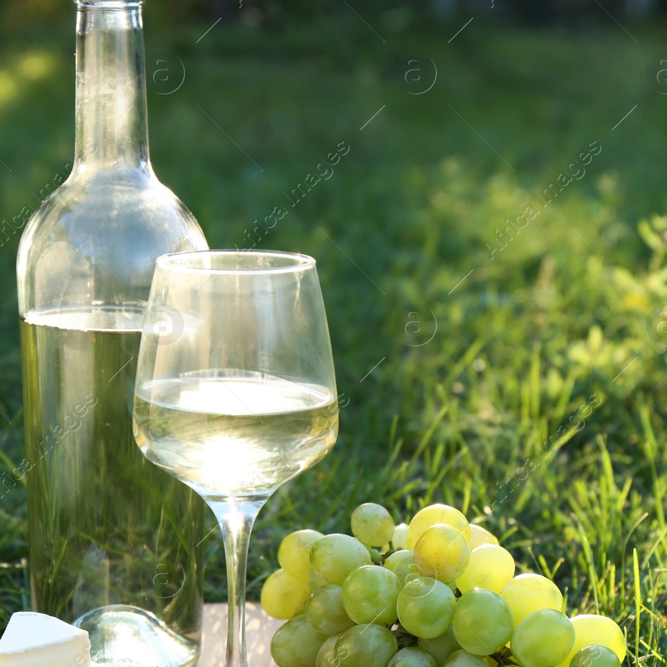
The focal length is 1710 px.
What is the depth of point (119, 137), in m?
0.698
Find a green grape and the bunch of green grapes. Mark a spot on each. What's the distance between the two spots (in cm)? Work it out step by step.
Green grape: pixel (481, 622), depth ≈ 65.0 cm
Bunch of green grapes: pixel (447, 638), depth ≈ 67.0 cm
Offset in the image plane ≈ 1.4 cm
Depth offset = 67.0 - 65.0 = 2.0 cm
Straight-line distance = √(offset in the image plane² + depth offset²) = √(1.4² + 2.0²) = 2.4 cm
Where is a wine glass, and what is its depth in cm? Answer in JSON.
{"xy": [237, 441], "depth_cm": 61.7}
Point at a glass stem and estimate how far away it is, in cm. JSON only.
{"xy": [236, 601], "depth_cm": 66.5}
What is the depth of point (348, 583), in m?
0.679
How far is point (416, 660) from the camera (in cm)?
66.0
